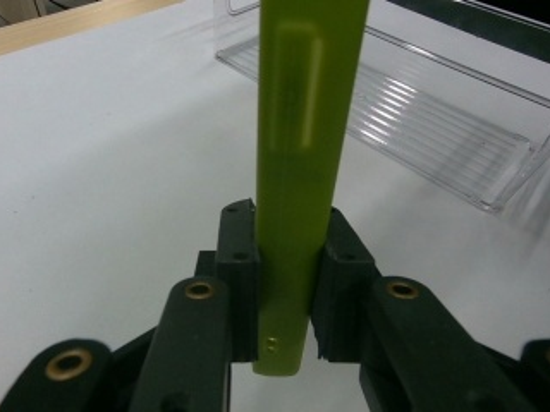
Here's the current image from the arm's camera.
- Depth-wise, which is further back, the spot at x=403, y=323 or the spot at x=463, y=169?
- The spot at x=463, y=169
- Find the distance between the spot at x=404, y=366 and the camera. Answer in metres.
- ~0.056 m
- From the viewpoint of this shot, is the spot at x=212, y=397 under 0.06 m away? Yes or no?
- Yes
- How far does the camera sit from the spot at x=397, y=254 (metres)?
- ~0.217 m
